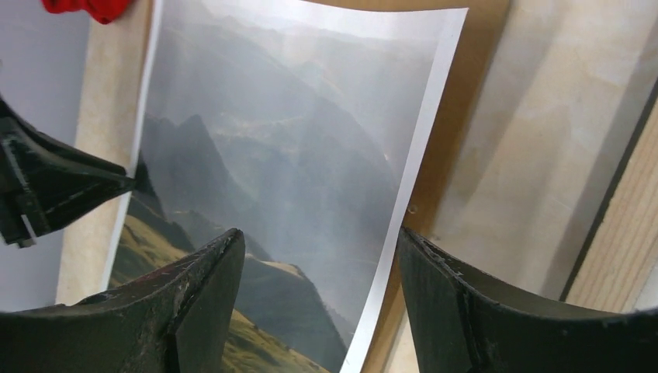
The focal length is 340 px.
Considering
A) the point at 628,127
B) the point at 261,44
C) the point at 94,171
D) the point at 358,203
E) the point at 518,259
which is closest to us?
the point at 628,127

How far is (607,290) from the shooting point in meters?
0.119

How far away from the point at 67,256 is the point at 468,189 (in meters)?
0.517

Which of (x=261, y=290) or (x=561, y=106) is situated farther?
(x=261, y=290)

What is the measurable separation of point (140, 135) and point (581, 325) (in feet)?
1.193

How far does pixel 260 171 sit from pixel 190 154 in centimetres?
8.5

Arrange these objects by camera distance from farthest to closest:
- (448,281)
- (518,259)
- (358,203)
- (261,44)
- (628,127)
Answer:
(261,44)
(358,203)
(518,259)
(628,127)
(448,281)

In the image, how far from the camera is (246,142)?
237 mm

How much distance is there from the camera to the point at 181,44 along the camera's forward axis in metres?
0.282

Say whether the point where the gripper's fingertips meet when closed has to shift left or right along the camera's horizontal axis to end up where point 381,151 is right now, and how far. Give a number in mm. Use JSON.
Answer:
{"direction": "right", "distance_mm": 31}

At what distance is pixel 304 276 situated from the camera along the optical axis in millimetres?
209

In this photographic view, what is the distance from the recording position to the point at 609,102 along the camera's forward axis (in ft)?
0.404

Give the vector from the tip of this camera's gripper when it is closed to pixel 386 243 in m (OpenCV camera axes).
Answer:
(0.034, 0.008, 0.028)

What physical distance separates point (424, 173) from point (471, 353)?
3.97 inches

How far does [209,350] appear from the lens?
105 millimetres

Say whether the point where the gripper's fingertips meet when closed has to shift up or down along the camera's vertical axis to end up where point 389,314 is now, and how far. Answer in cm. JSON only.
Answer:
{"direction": "down", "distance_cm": 4.6}

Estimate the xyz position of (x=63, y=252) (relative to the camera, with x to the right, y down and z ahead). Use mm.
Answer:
(-367, 88, 457)

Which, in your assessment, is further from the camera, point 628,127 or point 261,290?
point 261,290

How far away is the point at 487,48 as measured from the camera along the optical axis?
14.6 cm

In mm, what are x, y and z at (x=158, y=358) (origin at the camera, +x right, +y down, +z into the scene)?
(-37, 37, 73)

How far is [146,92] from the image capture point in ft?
1.041

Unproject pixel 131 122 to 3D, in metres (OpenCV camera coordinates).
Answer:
(-0.199, -0.067, 0.335)

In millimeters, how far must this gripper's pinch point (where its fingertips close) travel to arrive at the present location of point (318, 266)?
61

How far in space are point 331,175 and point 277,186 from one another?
4.4cm

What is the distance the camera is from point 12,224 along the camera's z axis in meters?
0.246

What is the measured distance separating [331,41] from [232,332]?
0.703 feet

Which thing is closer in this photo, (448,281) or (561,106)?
(448,281)
